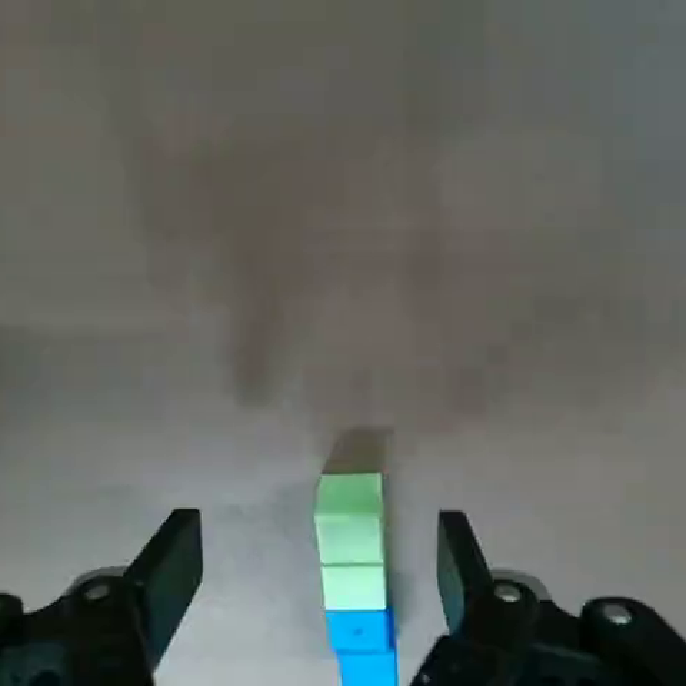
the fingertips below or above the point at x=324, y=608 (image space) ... Above
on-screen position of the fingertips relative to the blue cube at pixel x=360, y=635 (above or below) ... Above
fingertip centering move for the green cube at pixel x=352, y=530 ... Right 0.8 centimetres, down 0.2 centimetres
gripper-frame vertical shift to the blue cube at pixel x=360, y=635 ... Down 4.4 centimetres
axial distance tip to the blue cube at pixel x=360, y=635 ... 1.7 centimetres
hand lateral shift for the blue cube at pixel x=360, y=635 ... Right 1.1 centimetres
